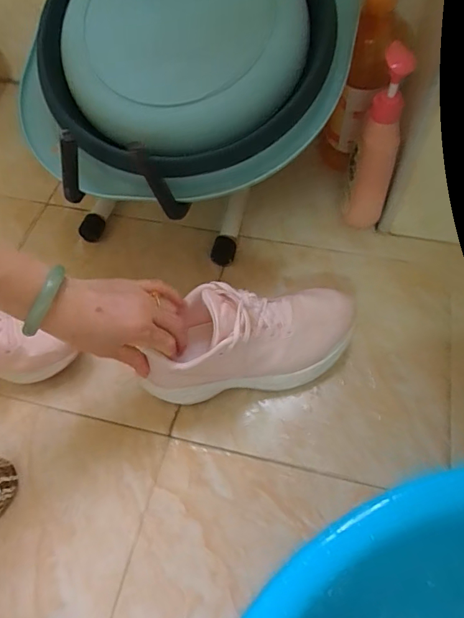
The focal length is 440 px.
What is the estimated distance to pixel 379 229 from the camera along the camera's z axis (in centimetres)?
62.1

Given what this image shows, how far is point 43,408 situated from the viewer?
0.517m

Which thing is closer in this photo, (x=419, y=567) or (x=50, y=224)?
(x=419, y=567)

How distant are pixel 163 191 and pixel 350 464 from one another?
0.360 m

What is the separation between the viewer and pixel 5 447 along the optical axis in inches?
19.58

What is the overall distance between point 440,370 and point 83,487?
1.393 feet

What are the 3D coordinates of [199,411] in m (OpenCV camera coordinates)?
(-0.037, 0.118, 0.504)

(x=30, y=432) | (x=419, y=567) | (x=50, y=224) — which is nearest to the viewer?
(x=419, y=567)

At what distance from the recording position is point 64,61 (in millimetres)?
493

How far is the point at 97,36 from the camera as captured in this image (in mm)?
496

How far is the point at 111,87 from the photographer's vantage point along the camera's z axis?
47.8 centimetres

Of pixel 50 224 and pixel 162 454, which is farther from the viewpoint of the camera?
pixel 50 224

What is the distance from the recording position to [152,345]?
16.31 inches

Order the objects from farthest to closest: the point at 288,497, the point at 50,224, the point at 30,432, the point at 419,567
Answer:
the point at 50,224 → the point at 30,432 → the point at 288,497 → the point at 419,567

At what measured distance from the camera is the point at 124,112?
472 mm

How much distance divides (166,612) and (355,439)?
252mm

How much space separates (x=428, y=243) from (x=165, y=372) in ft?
1.347

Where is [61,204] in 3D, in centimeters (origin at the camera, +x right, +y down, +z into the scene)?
(-26.6, -16.3, 68.2)

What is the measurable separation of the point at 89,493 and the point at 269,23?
541 millimetres

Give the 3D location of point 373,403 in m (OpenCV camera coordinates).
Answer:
(0.162, 0.109, 0.503)

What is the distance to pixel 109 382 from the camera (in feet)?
1.723

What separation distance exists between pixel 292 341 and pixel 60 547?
315 millimetres

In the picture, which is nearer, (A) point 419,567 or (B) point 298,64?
(A) point 419,567
